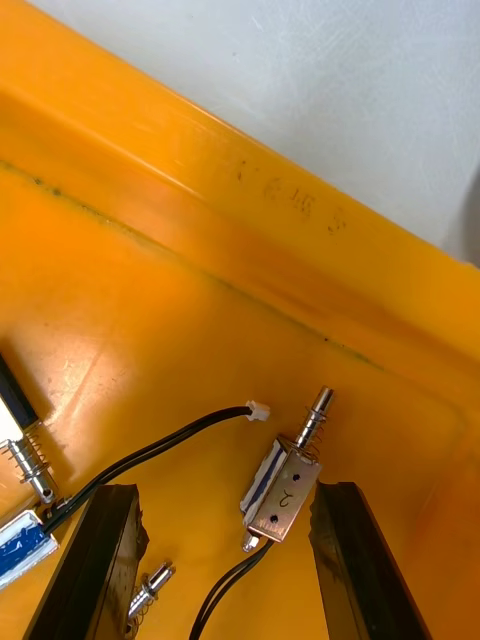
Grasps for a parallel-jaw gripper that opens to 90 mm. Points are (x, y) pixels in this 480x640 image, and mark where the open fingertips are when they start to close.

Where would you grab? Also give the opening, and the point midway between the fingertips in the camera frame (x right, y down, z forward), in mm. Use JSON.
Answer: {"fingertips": [[242, 440], [329, 486]], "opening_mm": 37, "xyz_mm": [20, 54, 139]}

